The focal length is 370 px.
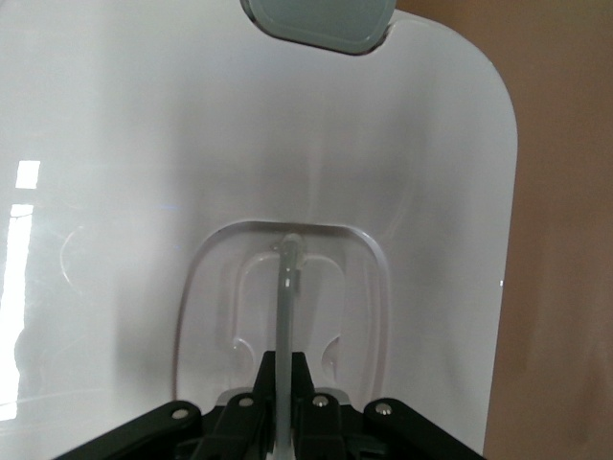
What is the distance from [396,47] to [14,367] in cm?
21.8

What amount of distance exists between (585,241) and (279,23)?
0.426m

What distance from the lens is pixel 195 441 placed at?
10.6cm

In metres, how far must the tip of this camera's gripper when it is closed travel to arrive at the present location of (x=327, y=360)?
0.033

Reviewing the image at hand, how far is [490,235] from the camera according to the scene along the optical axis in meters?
0.199

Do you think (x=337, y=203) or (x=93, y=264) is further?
(x=337, y=203)

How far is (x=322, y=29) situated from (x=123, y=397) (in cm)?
18.9

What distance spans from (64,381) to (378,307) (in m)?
0.146

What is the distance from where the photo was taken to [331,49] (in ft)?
0.576

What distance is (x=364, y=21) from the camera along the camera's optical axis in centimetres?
17.6

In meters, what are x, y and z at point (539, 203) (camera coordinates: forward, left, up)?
(0.394, -0.246, 0.033)

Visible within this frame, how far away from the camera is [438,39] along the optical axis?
18.5 cm

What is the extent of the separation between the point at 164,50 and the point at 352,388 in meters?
0.185

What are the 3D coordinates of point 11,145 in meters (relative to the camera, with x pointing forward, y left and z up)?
(0.142, 0.114, 0.034)

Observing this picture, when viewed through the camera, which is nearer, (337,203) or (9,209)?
(9,209)

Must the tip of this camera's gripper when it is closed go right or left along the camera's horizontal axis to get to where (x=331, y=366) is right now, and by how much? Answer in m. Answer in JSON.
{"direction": "right", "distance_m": 0.022}

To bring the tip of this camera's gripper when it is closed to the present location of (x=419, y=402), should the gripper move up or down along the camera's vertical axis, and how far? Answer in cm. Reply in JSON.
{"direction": "down", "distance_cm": 2.8}

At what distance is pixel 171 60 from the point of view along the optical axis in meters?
0.160

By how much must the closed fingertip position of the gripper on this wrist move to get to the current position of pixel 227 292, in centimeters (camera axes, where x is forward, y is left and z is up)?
(1.1, 2.8, 3.5)

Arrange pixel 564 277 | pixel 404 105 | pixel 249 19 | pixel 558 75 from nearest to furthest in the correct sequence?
pixel 249 19 < pixel 404 105 < pixel 558 75 < pixel 564 277

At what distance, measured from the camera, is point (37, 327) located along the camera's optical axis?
0.149 meters

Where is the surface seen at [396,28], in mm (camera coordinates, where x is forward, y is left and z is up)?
(181, -42, 101)

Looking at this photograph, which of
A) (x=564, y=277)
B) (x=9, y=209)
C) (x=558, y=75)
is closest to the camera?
(x=9, y=209)

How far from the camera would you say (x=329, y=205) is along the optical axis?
0.186 m

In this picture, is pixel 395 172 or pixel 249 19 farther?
pixel 395 172

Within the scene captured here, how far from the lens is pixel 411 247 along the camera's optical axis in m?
0.196

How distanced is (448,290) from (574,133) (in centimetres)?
32.3
